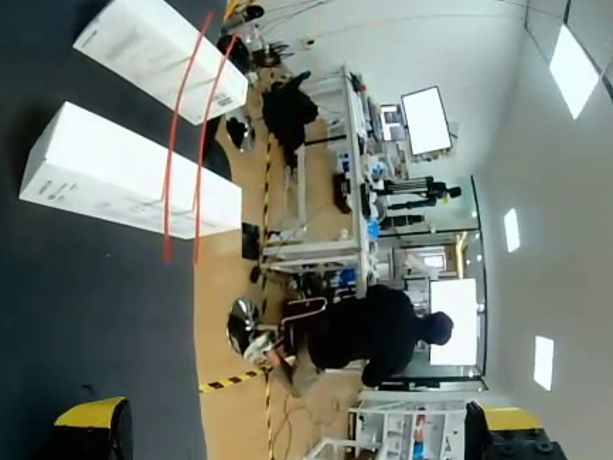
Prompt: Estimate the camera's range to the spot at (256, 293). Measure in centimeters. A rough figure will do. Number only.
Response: 197

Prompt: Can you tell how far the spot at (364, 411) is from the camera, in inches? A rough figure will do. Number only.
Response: 143

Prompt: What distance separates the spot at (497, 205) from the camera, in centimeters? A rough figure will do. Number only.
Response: 439

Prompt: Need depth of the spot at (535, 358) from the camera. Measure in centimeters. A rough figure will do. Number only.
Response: 259

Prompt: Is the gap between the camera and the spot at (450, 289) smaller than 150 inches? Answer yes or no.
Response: Yes

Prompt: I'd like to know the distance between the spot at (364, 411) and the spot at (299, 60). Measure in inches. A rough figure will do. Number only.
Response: 179

